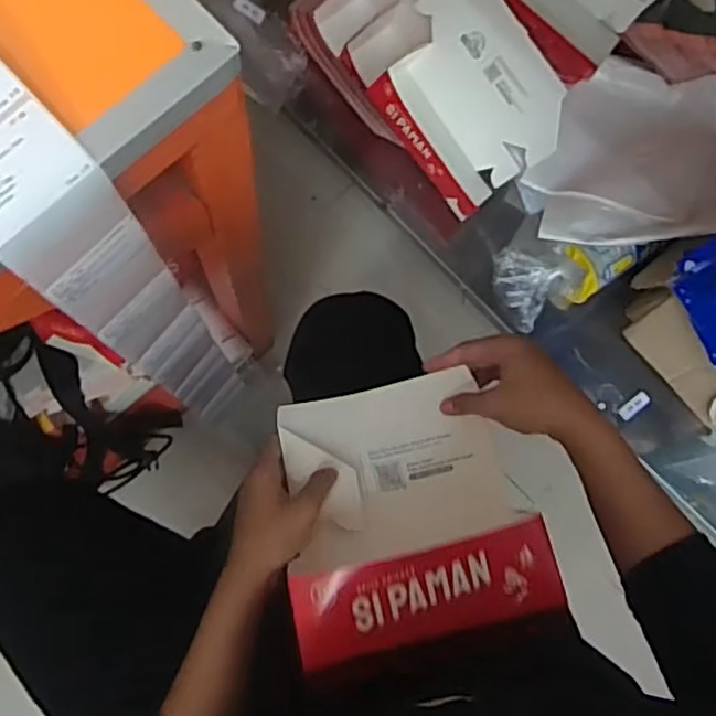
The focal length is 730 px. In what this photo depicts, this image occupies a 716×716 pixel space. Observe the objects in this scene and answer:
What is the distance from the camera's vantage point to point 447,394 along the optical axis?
0.596 metres

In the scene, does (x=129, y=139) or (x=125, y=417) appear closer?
(x=129, y=139)

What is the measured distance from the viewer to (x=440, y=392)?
0.597m

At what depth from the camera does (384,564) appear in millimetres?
461

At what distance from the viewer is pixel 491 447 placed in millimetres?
577

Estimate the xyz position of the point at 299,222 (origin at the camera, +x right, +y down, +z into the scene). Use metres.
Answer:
(-0.099, -0.230, 1.241)

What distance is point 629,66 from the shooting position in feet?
3.645

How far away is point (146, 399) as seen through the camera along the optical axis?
3.136ft

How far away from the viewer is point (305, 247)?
126.4cm

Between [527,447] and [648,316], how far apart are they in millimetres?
607

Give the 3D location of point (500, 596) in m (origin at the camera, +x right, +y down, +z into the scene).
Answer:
(0.091, 0.153, 0.466)

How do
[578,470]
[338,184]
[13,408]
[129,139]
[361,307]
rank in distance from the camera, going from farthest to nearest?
[338,184]
[13,408]
[361,307]
[578,470]
[129,139]

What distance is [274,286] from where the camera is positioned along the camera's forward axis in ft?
4.221

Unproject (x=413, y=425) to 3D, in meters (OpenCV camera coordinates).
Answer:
(0.045, 0.055, 0.596)

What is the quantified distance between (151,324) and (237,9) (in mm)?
802

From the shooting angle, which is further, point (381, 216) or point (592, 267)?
point (381, 216)

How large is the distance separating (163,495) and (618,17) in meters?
0.992

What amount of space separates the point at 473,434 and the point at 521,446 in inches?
1.52

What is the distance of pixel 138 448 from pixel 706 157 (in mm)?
919

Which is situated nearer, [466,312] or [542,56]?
[542,56]

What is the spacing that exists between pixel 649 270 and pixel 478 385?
59.5 centimetres

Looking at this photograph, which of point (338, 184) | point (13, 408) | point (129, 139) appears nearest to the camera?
point (129, 139)

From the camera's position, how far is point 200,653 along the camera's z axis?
0.495 metres
